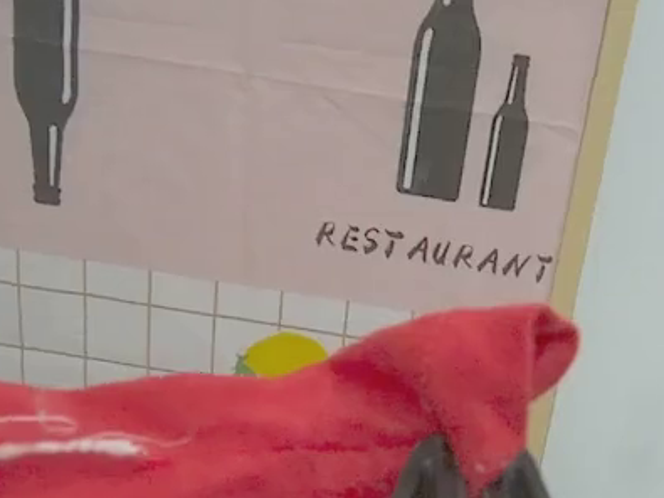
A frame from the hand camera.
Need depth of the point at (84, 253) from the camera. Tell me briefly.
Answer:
25.5 inches.
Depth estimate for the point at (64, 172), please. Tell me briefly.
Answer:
Close to 25.1 inches.
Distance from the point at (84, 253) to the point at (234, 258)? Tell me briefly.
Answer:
Straight line: 4.3 inches.
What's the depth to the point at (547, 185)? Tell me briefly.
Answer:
Around 23.7 inches.
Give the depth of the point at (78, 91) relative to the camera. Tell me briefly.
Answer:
Close to 24.7 inches.
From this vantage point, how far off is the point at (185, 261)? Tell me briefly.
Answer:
Maybe 25.2 inches.
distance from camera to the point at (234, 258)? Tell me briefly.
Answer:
Estimated at 25.0 inches.
